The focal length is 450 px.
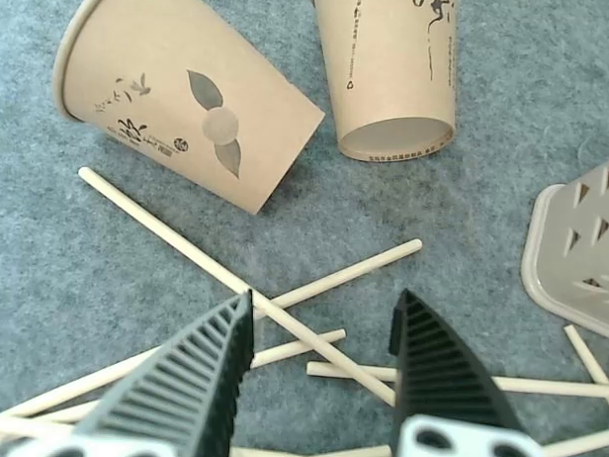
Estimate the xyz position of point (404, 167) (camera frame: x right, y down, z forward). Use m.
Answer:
(0.047, -0.029, 0.211)

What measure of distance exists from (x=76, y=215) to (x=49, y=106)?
0.170 feet

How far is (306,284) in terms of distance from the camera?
0.621 feet

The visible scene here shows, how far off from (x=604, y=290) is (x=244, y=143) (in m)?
0.15

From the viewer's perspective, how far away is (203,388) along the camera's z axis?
0.09 metres

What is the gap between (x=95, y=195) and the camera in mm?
187

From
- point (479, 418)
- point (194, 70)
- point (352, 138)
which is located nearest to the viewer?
point (479, 418)

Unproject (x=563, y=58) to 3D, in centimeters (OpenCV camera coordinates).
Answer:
(13.8, -9.1, 24.1)

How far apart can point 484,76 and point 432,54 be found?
0.250 ft

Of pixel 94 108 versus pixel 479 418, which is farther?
pixel 94 108

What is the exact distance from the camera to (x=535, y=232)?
20.8 cm

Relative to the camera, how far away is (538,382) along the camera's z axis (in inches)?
7.36

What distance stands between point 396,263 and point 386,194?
0.03m

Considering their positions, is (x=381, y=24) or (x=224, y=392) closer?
(x=224, y=392)

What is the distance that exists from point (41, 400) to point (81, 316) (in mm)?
32

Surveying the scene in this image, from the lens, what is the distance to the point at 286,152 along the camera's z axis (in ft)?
0.51

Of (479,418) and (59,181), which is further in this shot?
(59,181)

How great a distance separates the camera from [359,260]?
19.5cm

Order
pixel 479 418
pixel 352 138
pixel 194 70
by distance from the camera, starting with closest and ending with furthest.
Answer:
pixel 479 418 → pixel 194 70 → pixel 352 138

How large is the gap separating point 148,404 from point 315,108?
11.7 cm

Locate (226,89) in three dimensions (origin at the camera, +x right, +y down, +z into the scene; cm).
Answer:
(-2.6, -4.6, 15.0)

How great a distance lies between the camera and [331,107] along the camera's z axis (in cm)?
21.4

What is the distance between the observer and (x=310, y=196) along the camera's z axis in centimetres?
20.0
